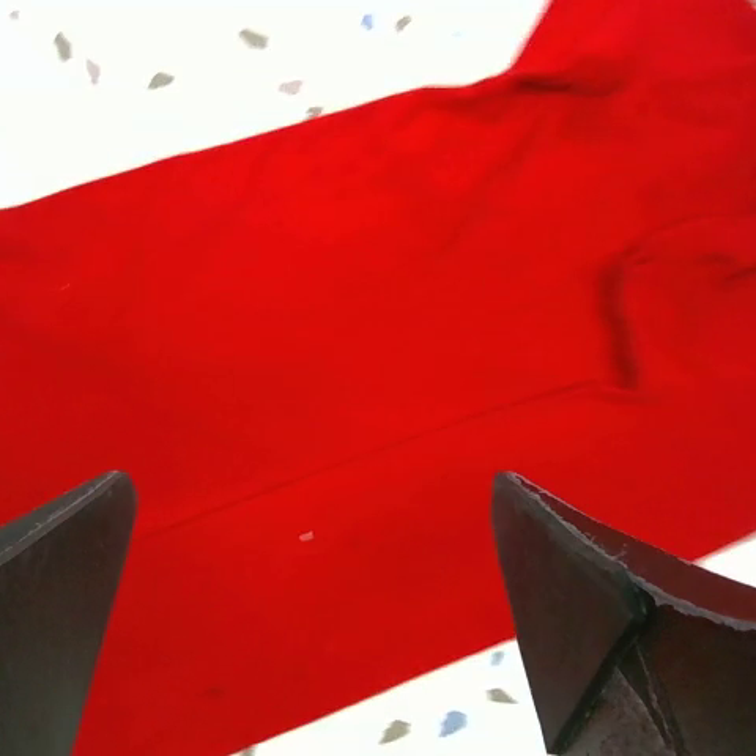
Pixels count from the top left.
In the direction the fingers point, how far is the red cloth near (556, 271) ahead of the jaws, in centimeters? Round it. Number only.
21
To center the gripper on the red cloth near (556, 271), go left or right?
right
